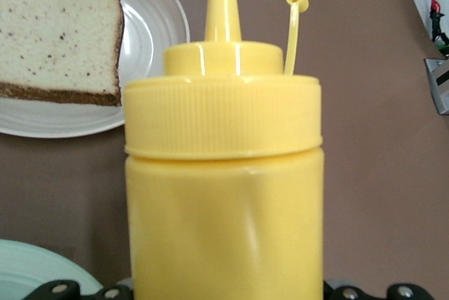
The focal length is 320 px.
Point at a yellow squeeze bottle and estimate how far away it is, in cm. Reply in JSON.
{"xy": [226, 159], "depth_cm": 8.0}
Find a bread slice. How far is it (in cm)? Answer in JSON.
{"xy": [60, 10], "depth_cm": 26.4}
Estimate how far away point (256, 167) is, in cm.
8.1
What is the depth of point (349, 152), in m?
0.334
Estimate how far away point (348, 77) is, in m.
0.375
